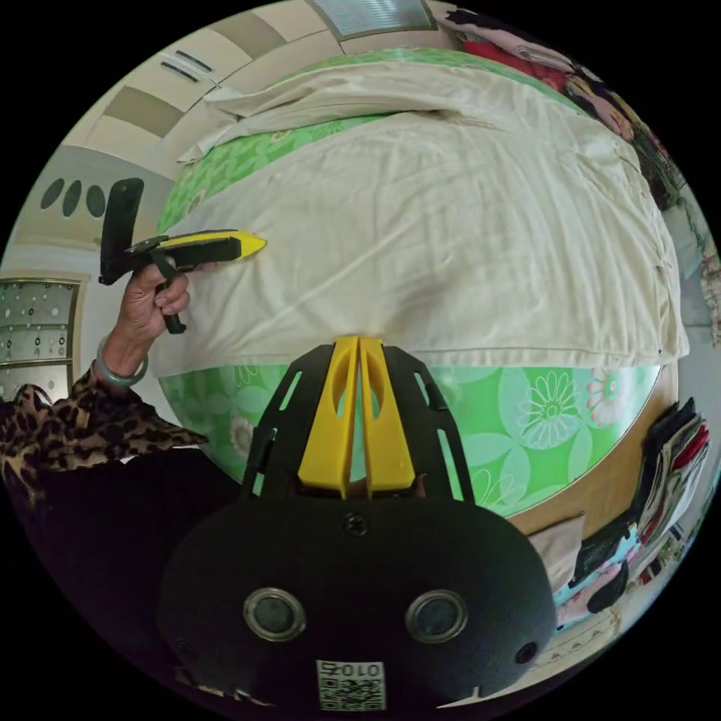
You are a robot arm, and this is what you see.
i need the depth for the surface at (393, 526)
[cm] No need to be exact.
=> About 4 centimetres from the camera.
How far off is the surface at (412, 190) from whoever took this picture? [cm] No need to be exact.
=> Roughly 15 centimetres from the viewpoint.
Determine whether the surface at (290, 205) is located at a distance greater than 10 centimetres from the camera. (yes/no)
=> Yes.
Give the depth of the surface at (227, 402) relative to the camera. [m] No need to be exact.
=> I'd say 0.25 metres.
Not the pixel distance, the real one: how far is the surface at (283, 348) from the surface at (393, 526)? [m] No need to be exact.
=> I get 0.19 metres.
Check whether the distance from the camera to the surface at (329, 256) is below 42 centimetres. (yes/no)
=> Yes.
